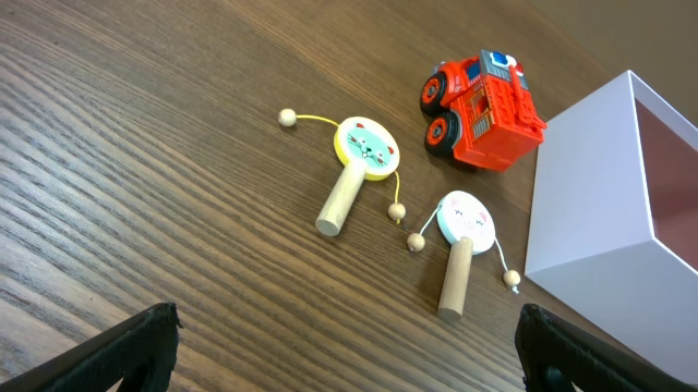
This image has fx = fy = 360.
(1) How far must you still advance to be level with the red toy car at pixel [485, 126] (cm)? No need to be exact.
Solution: 17 centimeters
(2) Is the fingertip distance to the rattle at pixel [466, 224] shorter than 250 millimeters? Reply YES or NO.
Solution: YES
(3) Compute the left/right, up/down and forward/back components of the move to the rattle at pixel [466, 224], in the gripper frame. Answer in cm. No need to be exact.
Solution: right by 9 centimeters, down by 6 centimeters, forward by 15 centimeters
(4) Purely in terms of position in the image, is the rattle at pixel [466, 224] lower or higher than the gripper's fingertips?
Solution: higher
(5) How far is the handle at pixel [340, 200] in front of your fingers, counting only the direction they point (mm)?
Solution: 118 millimeters
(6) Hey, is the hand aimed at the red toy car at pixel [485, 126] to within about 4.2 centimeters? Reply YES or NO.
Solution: NO
